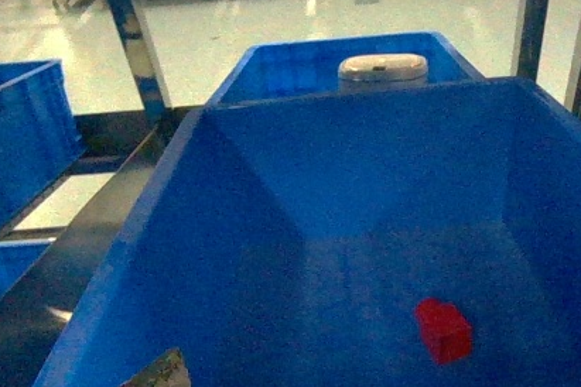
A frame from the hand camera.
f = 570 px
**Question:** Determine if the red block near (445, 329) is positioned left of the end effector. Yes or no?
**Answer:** No.

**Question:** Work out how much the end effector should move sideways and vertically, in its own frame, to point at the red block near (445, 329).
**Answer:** 1.9 in to the right / 9.2 in down.

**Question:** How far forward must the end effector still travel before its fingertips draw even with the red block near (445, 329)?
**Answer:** 11.8 in.

